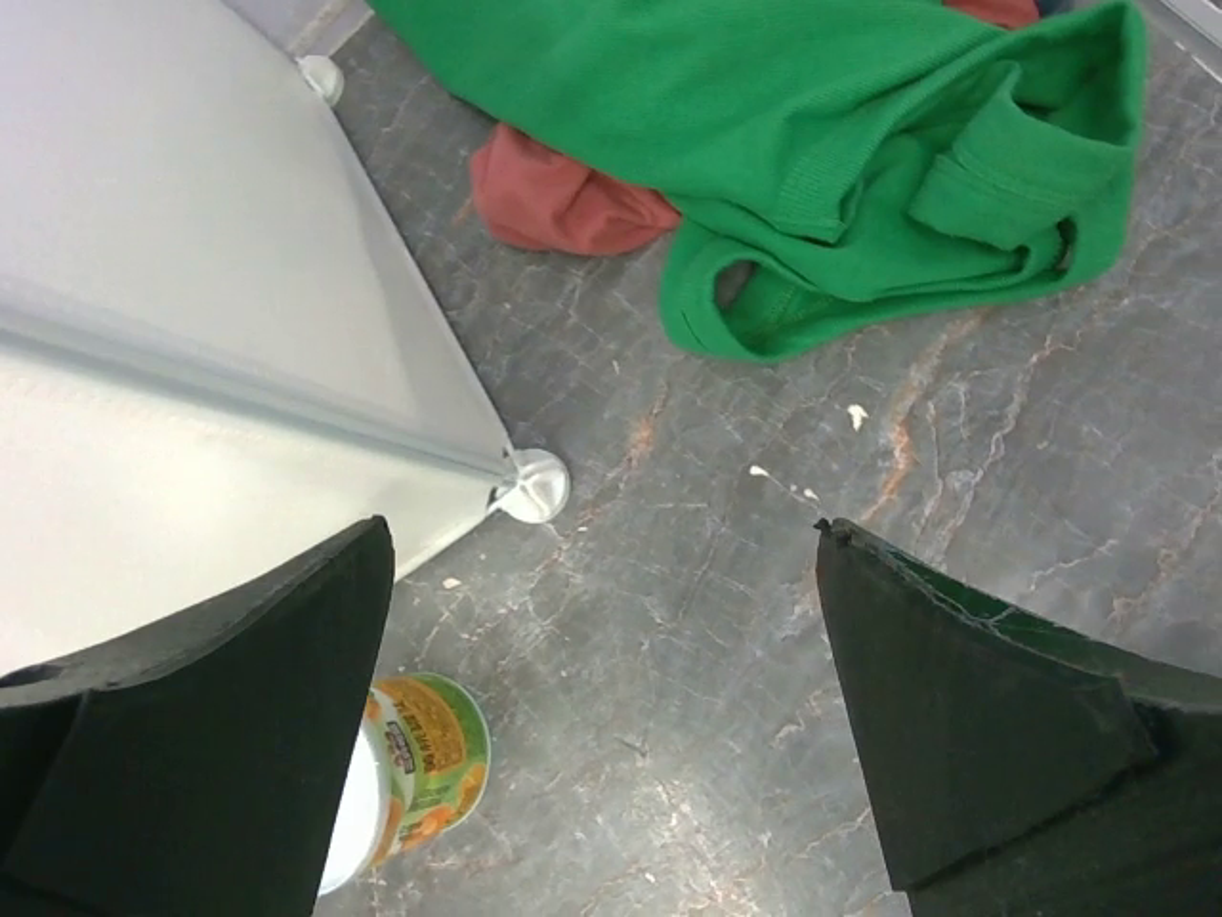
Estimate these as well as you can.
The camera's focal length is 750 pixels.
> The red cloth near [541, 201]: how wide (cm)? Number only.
4.0
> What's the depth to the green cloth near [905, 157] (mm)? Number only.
286
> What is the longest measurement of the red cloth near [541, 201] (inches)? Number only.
3.8
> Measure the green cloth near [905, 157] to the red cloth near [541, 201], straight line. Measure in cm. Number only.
15.6
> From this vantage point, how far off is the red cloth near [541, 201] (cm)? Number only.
34.1
